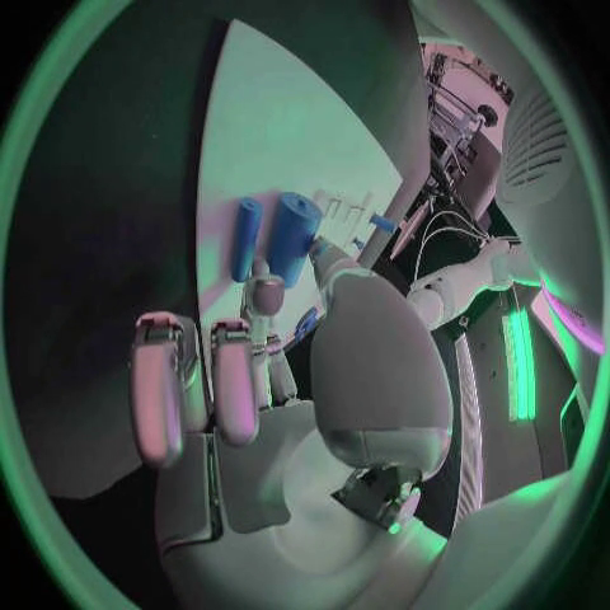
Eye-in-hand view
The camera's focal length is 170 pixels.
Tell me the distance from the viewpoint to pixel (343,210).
17.0 cm.
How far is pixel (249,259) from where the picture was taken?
11.5 cm.
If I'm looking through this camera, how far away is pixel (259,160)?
8.8 cm.
